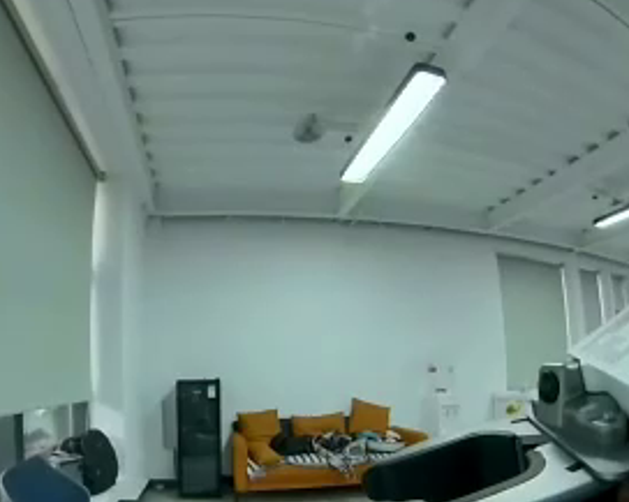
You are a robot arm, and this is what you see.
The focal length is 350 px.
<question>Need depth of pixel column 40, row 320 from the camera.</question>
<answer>52.1 in.</answer>
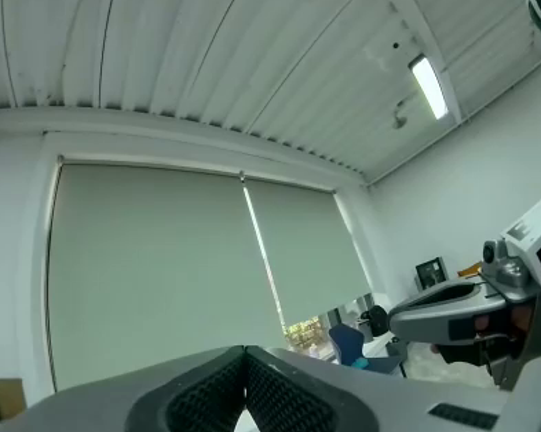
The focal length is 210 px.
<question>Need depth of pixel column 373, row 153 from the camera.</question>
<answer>139.7 in.</answer>
